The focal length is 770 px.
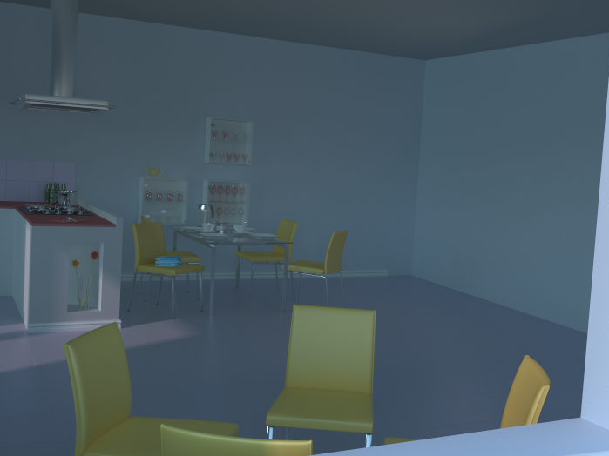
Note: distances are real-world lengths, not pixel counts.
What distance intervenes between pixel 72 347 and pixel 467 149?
6.13 m

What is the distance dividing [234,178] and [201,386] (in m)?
3.88

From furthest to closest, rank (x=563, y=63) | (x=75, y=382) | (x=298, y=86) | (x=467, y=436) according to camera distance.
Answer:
(x=298, y=86) > (x=563, y=63) > (x=75, y=382) > (x=467, y=436)

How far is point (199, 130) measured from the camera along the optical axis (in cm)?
777

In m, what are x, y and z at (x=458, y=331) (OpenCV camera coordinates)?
(1.23, 0.82, 6.11)

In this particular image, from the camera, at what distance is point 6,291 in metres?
6.64

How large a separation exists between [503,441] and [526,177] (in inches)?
222

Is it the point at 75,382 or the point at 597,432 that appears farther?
the point at 75,382

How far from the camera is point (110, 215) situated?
19.0ft

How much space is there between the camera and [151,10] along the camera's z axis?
6.82 meters

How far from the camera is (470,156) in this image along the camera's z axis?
7882mm

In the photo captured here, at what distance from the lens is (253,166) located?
8052mm

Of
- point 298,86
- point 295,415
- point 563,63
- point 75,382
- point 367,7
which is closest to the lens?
point 75,382

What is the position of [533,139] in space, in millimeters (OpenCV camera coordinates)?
(2095, -809, 6934)

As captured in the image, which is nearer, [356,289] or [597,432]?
[597,432]

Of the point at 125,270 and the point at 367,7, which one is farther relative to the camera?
the point at 125,270

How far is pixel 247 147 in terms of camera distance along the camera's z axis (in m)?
7.84

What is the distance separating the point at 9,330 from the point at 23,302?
378 mm

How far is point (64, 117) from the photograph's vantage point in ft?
23.8

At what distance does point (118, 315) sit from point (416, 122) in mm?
4497

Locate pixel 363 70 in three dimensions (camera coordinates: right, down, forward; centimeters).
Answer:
(65, -174, 845)

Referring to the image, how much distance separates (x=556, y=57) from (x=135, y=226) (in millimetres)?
3953

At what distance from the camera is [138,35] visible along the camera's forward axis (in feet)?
24.4
